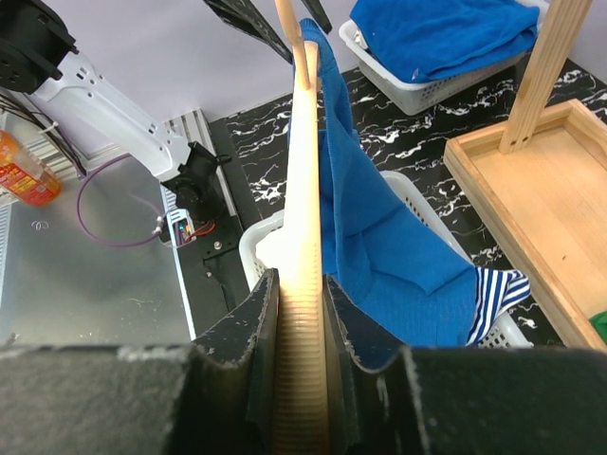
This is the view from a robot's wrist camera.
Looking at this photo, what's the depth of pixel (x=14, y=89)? 0.422 m
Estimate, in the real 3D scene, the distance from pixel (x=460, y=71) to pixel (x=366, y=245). 0.397 m
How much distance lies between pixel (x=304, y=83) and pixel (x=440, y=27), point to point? 0.660 m
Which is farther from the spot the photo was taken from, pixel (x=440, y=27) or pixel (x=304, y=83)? pixel (x=440, y=27)
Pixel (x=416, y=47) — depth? 0.686 m
